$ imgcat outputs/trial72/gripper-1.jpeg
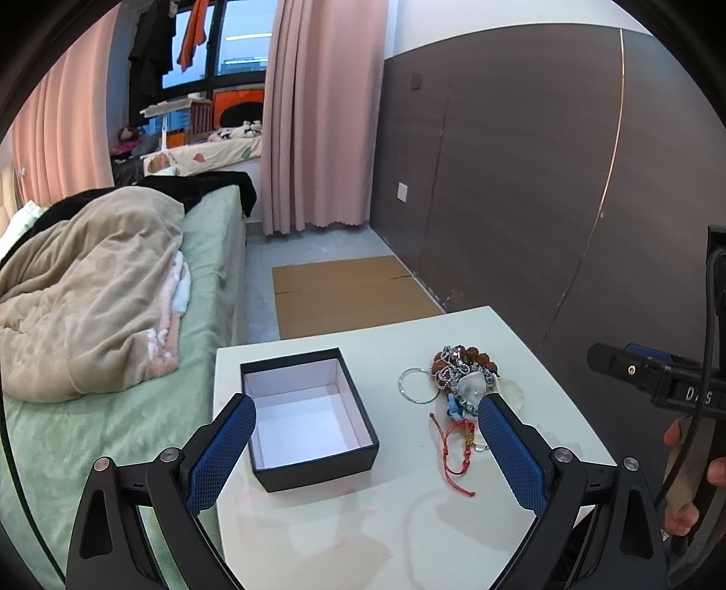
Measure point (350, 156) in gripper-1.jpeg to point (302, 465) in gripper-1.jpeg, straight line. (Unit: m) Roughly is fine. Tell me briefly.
Around 1.6 m.
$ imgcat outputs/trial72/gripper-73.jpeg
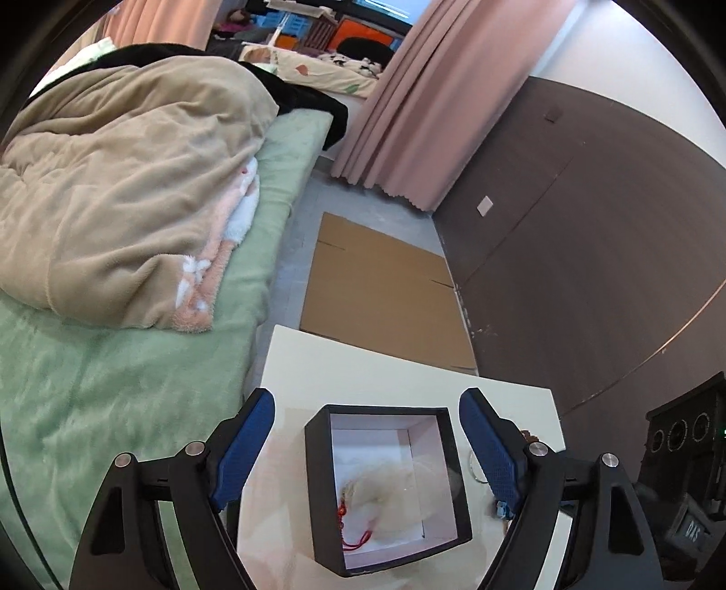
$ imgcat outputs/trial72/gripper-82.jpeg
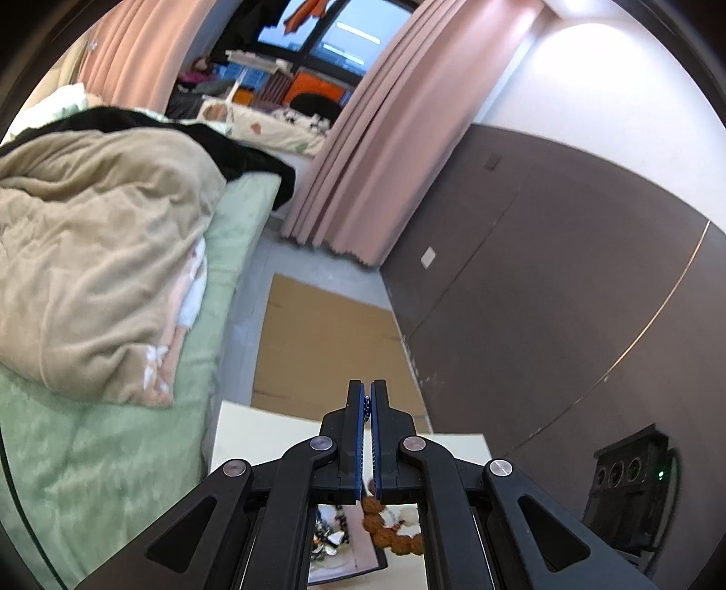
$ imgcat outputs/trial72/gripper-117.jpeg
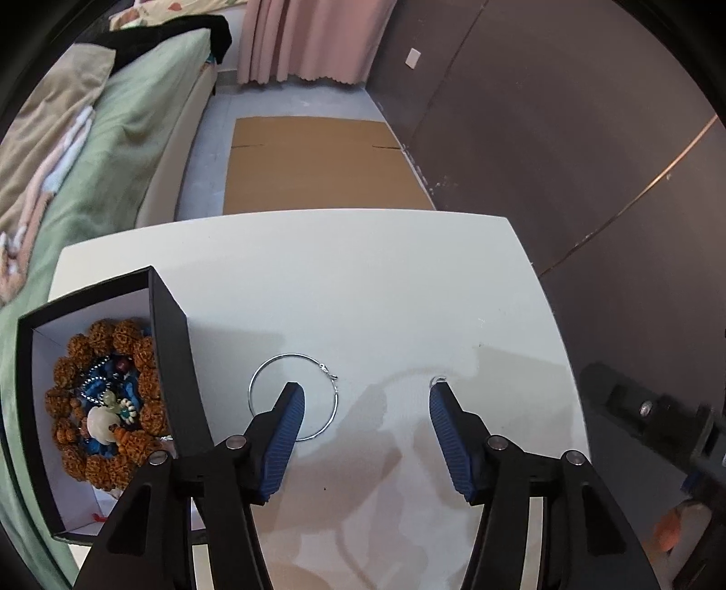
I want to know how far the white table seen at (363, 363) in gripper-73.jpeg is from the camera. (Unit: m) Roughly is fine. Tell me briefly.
Around 0.3 m.
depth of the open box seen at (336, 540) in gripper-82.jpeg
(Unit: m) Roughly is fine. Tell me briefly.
About 0.2 m from the camera.
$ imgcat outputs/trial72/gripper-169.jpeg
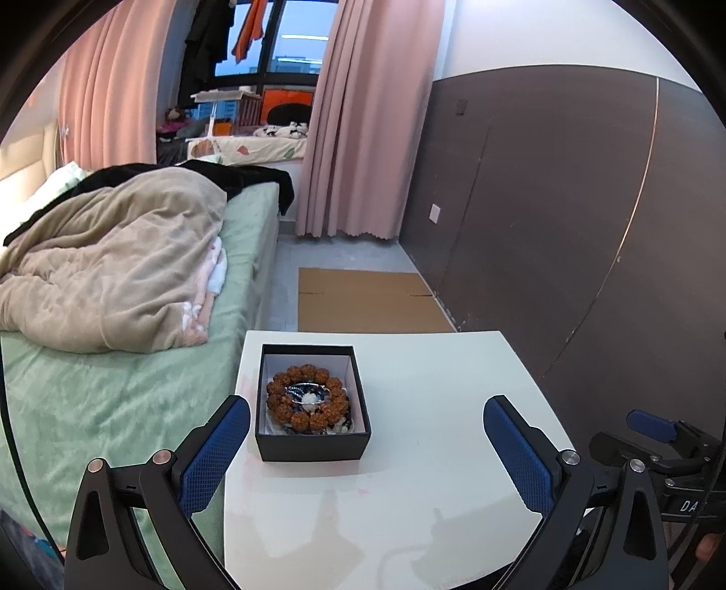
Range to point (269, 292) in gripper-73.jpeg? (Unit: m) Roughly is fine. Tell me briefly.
Roughly 0.3 m.
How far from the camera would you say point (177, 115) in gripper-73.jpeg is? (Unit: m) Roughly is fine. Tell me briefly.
0.3 m from the camera.
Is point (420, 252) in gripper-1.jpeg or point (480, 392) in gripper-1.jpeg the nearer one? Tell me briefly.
Point (480, 392) in gripper-1.jpeg, I think.
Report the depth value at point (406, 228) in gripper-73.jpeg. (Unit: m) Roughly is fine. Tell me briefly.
It's roughly 1.5 m from the lens.
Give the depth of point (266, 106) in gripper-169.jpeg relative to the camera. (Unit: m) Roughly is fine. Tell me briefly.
Roughly 1.7 m from the viewpoint.
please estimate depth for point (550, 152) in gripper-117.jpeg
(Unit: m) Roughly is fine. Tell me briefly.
Somewhere near 0.4 m.
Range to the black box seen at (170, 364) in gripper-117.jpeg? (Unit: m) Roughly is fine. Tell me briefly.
0.1 m.
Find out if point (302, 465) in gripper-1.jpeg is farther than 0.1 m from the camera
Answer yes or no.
yes
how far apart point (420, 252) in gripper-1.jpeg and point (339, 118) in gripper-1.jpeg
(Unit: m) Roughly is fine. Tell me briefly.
I'd say 0.9 m.
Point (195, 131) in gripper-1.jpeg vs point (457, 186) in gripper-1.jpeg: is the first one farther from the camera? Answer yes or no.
yes
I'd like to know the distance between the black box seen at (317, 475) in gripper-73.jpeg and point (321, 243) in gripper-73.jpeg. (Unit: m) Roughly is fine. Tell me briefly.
About 1.0 m apart.
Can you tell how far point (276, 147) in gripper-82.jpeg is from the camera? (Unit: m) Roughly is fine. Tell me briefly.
Somewhere near 1.3 m.
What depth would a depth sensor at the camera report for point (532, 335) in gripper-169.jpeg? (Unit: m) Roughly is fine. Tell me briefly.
Roughly 0.8 m from the viewpoint.
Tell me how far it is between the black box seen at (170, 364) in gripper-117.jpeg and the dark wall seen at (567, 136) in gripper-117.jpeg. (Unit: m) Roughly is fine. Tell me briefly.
It comes to 0.7 m.
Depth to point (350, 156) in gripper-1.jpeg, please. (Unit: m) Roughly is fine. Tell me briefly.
I'd say 1.4 m.
